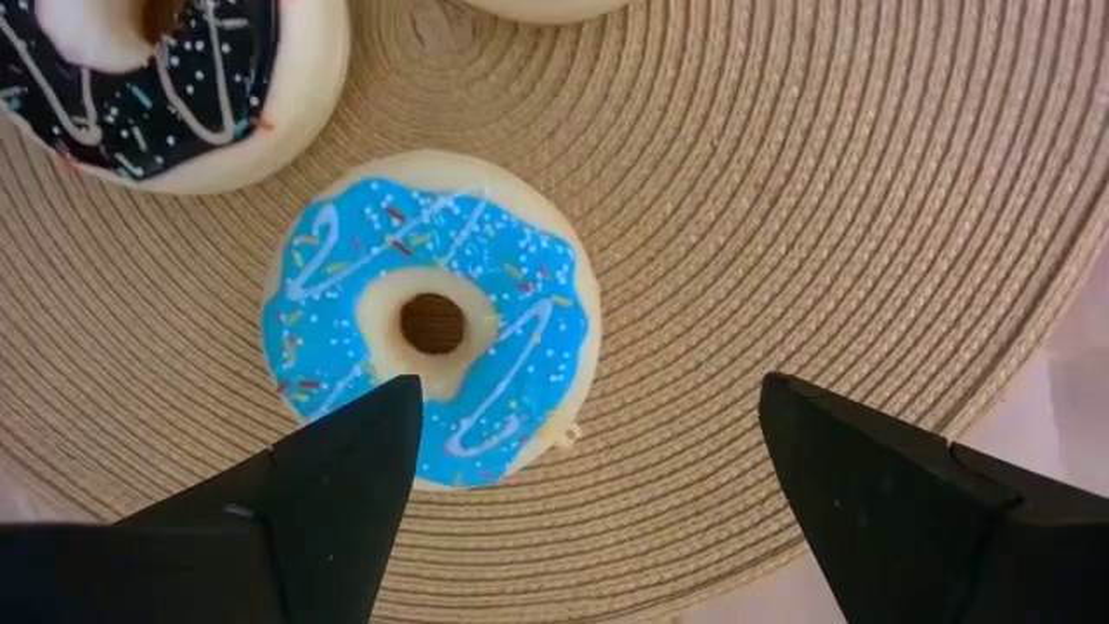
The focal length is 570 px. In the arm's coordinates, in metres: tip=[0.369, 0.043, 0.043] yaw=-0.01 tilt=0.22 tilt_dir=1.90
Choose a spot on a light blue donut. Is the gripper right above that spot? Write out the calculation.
Light blue donut: pixel (430, 321)
Where the gripper would land: (603, 352)
Offset right in the image ≈ -0.044 m
Offset up in the image ≈ 0.010 m
Image right, in the arm's axes = (cos(yaw), sin(yaw)) = (cos(-0.01), sin(-0.01)) = (1.000, -0.010)
Image up, in the arm's axes = (-sin(yaw), cos(yaw)) = (0.010, 1.000)
Move = offset right * image right + offset up * image up = -0.044 * (1.000, -0.010) + 0.010 * (0.010, 1.000) = (-0.044, 0.010) m
New position = tip + move = (0.369, 0.043) + (-0.044, 0.010) = (0.325, 0.053) m
Distance to move = sqrt((-0.044)^2 + 0.010^2) = 0.045 m
Lined up (within 0.02 m)? 0.045 >= 0.02, so no
